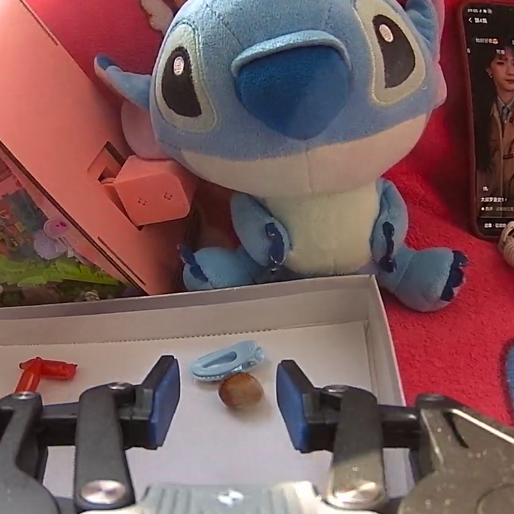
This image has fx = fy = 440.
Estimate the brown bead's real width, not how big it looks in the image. Around 2.1 cm
